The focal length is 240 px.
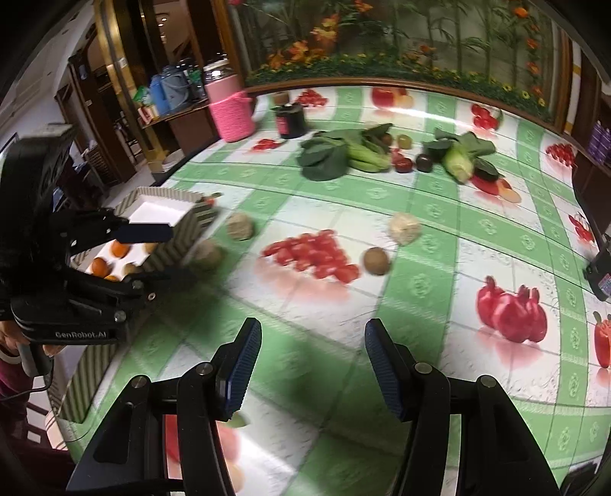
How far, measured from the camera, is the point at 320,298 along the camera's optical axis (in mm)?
187

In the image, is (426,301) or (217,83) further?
(217,83)

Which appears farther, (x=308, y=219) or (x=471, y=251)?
(x=308, y=219)

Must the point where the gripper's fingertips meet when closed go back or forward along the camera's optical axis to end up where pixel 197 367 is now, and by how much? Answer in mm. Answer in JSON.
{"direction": "back", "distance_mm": 54}

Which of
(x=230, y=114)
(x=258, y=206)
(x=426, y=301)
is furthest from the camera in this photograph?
(x=230, y=114)

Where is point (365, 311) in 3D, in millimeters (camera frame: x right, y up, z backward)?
(41, -38, -174)

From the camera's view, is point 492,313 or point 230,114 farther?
point 230,114

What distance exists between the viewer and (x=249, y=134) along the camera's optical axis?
436 mm

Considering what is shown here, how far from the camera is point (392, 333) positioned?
0.525ft

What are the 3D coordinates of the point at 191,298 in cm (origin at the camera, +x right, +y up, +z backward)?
(-11.6, -3.4, -20.5)

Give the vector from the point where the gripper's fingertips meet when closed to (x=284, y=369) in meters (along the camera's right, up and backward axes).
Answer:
(-0.021, -0.040, -0.027)

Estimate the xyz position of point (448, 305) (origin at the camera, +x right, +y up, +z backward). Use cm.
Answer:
(11.0, -3.4, -16.4)

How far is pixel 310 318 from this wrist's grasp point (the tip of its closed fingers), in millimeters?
49

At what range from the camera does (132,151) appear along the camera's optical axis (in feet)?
10.054

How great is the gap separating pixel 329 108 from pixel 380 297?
0.452m

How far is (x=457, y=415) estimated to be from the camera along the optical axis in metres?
0.112

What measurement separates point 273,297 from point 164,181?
1.243ft

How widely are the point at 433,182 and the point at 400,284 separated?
16.6cm

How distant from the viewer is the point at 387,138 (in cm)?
32.0

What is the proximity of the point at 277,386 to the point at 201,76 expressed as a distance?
1.697 metres

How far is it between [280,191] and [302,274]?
0.438ft

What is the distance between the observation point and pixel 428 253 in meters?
0.197

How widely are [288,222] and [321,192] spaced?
0.060 meters

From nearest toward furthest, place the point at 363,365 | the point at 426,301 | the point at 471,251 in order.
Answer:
the point at 363,365 → the point at 426,301 → the point at 471,251

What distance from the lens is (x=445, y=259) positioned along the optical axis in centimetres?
19.0

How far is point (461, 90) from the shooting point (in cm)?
70.3

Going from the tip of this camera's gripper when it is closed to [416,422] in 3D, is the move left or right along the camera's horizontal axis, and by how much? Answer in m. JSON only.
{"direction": "right", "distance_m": 0.029}
